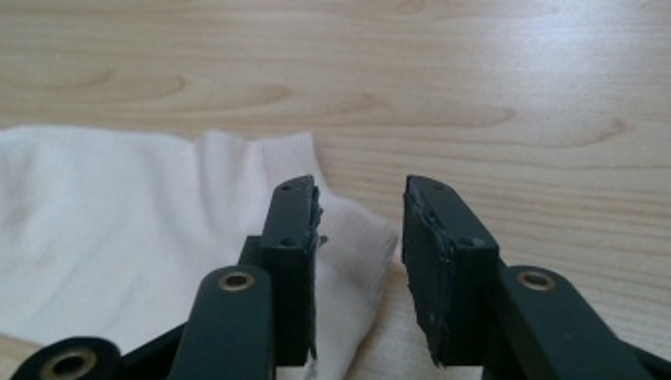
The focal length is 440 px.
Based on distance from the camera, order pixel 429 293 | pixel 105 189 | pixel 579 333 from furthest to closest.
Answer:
pixel 105 189 > pixel 429 293 > pixel 579 333

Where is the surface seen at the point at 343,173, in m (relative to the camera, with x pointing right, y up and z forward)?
(0.003, 0.006, 0.149)

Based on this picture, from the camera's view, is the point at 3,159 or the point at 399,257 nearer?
the point at 399,257

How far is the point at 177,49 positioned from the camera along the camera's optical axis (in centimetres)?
20.2

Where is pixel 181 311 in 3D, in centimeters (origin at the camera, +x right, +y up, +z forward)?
(-4.6, -3.6, 12.9)

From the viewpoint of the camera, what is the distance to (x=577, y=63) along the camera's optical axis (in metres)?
0.158

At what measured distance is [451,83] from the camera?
0.163 m

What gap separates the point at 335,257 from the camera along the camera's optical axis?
10.0 cm

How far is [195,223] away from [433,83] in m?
0.101

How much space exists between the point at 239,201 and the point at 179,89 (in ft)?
0.228

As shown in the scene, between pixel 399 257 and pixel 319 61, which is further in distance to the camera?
pixel 319 61

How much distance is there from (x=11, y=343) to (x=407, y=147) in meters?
0.144

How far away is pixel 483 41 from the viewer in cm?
17.2

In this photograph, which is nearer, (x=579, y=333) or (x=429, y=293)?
(x=579, y=333)

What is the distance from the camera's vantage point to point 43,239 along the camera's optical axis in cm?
15.5

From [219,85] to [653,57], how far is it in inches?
6.44

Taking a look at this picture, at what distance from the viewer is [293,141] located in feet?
0.524

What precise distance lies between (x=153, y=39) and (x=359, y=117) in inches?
4.68

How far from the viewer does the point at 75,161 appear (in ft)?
0.568

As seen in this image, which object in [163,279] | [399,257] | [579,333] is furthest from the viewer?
[163,279]

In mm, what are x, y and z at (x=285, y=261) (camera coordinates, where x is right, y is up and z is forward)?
(-8, -12, 71)

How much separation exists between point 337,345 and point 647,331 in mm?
78

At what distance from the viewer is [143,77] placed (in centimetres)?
19.5
